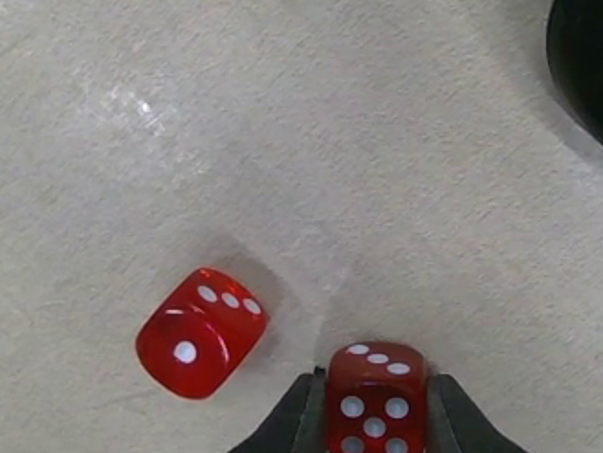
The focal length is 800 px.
pixel x=492, y=309 distance from lens: 0.148 m
pixel x=596, y=433 camera distance: 0.149 m
camera depth of pixel x=255, y=301: 0.155 m
pixel x=561, y=164 distance to camera: 0.138 m
